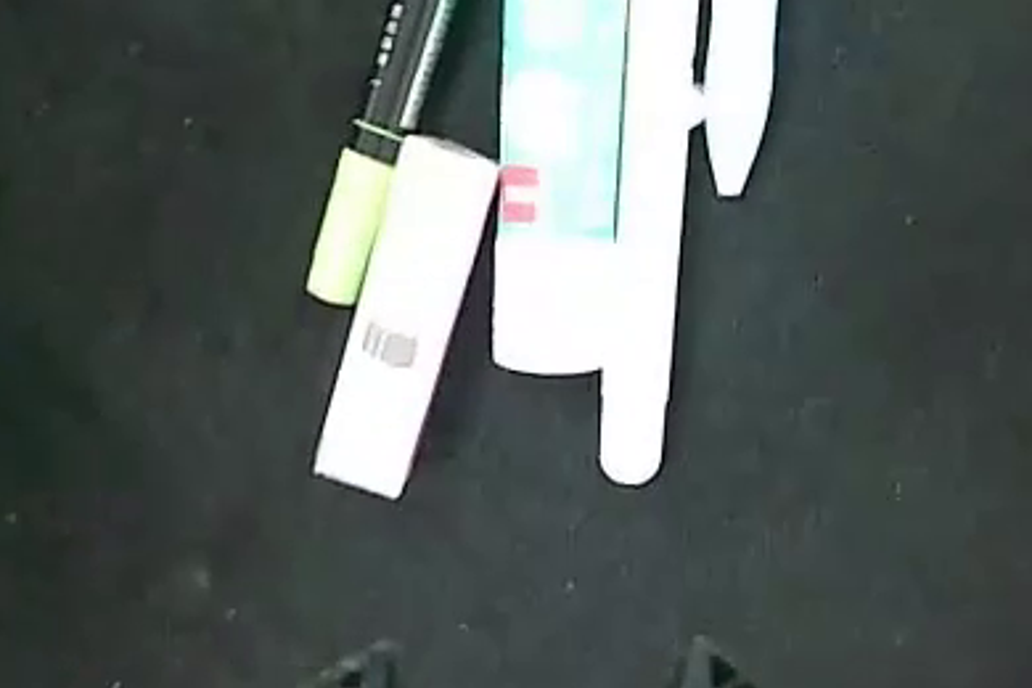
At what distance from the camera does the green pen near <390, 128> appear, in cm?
Roughly 20.7 centimeters from the viewpoint.
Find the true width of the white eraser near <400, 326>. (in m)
My estimate is 0.017 meters.
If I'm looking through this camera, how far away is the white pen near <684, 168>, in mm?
Maybe 211 millimeters.
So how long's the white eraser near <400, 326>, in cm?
Best guess, 6.3 centimeters.
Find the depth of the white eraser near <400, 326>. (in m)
That's 0.210 meters.
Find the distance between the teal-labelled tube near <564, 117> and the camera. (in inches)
Roughly 8.0 inches.
